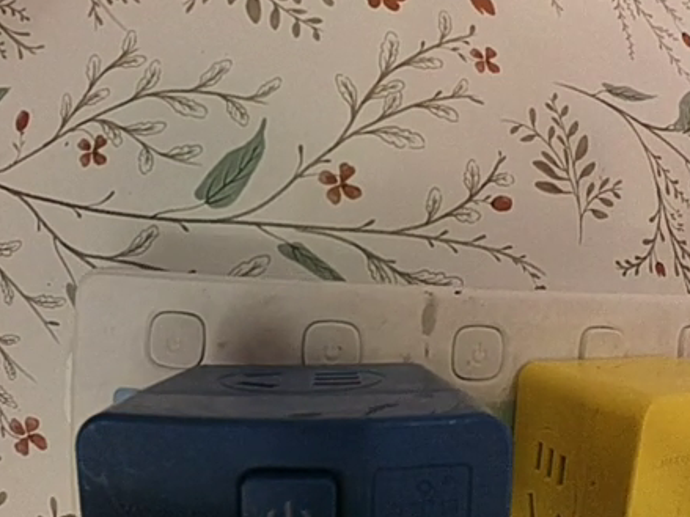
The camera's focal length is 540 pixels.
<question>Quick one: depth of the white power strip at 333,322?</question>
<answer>14.9 cm from the camera.</answer>
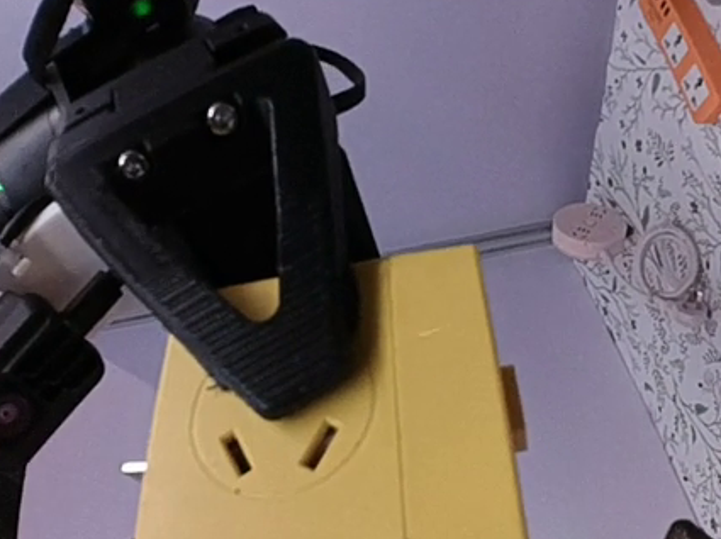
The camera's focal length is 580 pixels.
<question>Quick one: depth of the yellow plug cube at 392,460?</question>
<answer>7.9 cm from the camera.</answer>
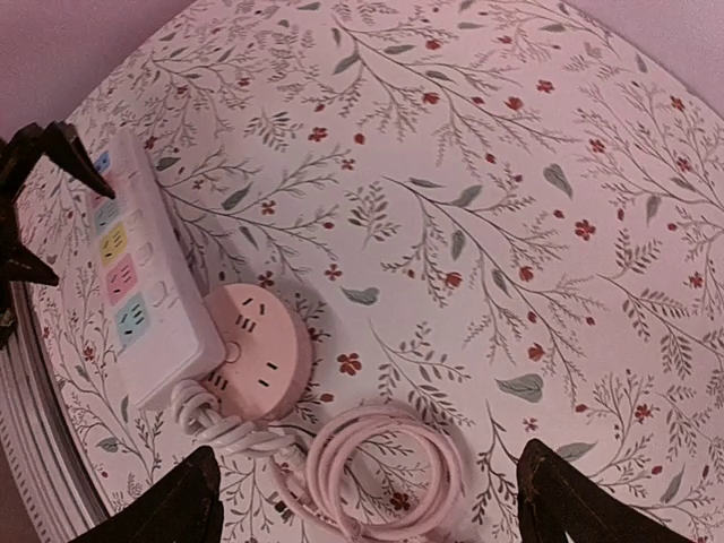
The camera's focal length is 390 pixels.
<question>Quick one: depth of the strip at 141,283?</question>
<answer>25.4 cm from the camera.</answer>
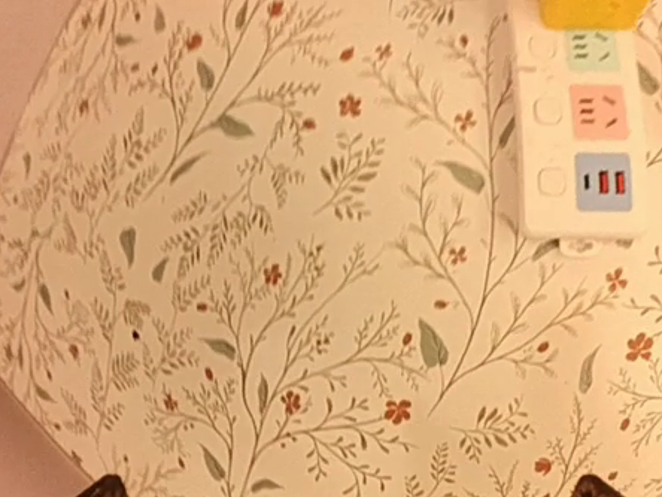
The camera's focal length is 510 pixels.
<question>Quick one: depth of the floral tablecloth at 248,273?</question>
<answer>36.0 cm from the camera.</answer>
